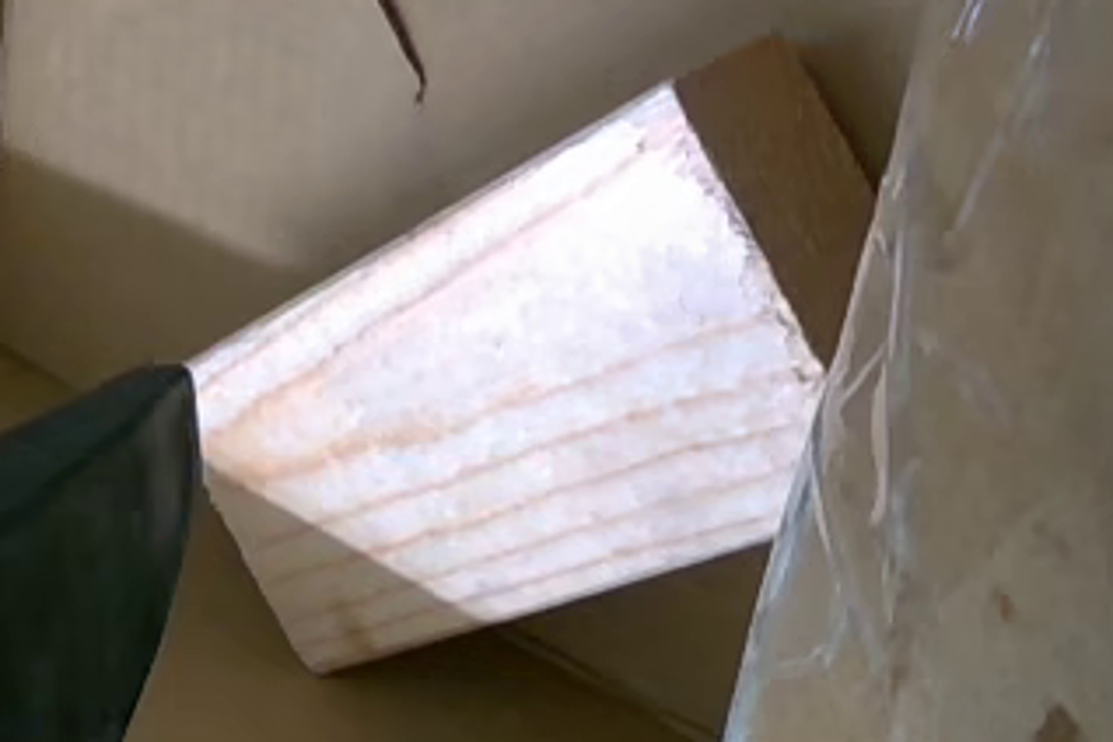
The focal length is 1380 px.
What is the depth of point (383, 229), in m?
0.258
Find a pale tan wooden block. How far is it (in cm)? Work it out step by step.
Location: (533, 411)
Endpoints: (460, 205), (671, 569)
Apparent size = sqrt((671 - 460)^2 + (569 - 205)^2) = 421 px
Physical size ≈ 6.0 cm
Distance = focal length * physical size / apparent size = 1380 * 6.0 / 421 = 19.7 cm
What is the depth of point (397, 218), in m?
0.256
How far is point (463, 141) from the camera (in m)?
0.245
